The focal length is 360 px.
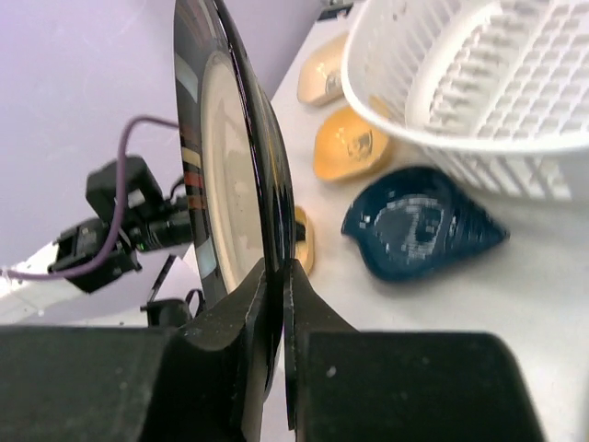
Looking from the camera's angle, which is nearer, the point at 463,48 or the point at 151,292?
the point at 463,48

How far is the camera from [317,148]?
63.0 cm

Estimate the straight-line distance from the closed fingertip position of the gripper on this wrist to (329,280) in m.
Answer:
0.405

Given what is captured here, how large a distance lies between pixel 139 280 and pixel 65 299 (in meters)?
0.441

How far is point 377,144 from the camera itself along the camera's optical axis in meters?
0.574

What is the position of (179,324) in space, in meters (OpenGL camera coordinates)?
(-0.183, -0.156, -0.571)

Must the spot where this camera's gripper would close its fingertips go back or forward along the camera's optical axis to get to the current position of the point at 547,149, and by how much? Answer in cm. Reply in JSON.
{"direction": "forward", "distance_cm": 10.0}

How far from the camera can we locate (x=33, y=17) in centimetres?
60.8

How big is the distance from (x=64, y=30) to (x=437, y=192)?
691mm

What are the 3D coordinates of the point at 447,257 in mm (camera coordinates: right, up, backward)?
(173, -35, -406)

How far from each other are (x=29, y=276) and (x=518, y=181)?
1.772 ft

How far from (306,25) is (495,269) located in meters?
0.770

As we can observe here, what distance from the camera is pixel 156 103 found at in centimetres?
76.1

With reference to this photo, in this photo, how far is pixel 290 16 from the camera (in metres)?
0.864

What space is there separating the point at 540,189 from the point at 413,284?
0.175 meters

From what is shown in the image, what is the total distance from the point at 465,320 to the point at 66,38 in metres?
0.784

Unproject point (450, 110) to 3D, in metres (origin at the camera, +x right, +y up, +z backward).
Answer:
(0.218, 0.163, -0.502)

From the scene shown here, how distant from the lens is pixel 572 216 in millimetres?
362

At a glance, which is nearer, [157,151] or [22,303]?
[22,303]

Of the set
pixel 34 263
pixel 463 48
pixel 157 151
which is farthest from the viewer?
pixel 157 151

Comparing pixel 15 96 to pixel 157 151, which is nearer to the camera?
pixel 15 96

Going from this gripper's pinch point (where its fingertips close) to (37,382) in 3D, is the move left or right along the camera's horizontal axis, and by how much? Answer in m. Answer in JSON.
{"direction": "left", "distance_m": 0.016}

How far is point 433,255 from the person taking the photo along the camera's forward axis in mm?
423

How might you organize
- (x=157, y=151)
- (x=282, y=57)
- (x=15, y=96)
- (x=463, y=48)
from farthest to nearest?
(x=282, y=57) > (x=157, y=151) > (x=15, y=96) > (x=463, y=48)

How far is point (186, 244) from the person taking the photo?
0.445 meters

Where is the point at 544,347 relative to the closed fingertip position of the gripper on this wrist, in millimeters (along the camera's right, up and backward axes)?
(243, -98, -188)

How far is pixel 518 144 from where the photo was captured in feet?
0.864
